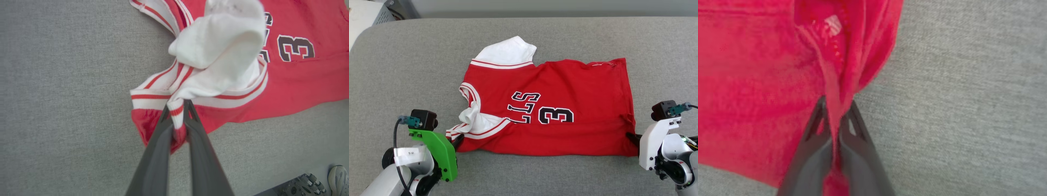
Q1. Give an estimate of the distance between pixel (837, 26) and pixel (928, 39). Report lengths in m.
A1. The segment joining pixel (837, 26) and pixel (928, 39) has a length of 0.042 meters.

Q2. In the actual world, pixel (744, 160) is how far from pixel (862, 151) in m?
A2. The vector from pixel (744, 160) to pixel (862, 151) has a length of 0.079 meters.

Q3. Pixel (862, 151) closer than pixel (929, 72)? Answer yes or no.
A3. yes

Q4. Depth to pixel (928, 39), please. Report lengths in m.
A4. The z-distance from the camera to pixel (928, 39) is 0.118 meters.

